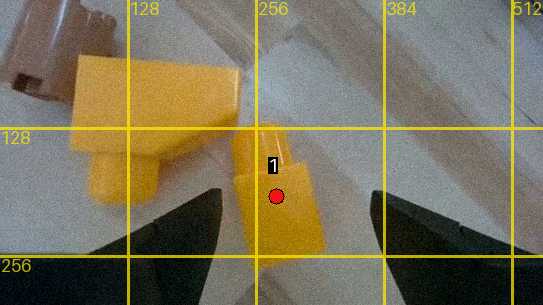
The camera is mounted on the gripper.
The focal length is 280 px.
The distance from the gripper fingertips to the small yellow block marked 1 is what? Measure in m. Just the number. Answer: 0.009
